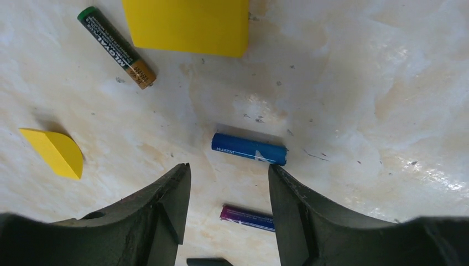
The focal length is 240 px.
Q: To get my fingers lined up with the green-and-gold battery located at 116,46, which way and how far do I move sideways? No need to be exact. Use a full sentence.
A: In the left-right direction, the green-and-gold battery located at 116,46 is displaced from the claw by 5 centimetres to the left.
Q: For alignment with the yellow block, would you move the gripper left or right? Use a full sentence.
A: The lateral correction needed for the yellow block is to the left.
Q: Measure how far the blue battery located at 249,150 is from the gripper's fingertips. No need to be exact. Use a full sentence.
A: The gap from the gripper tips to the blue battery located at 249,150 is around 2 centimetres.
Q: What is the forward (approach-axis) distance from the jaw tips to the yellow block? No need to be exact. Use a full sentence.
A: Depth-wise, along the approach, the yellow block lies in front of the fingers by 1 centimetre.
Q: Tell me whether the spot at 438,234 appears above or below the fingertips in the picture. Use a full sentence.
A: The spot at 438,234 appears below the fingertips in the picture.
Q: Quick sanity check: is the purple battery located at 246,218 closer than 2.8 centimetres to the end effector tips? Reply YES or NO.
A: NO
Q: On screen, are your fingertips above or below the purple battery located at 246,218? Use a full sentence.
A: The fingertips appear above the purple battery located at 246,218 in the image.
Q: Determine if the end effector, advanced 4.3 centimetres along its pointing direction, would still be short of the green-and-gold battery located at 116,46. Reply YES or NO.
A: NO
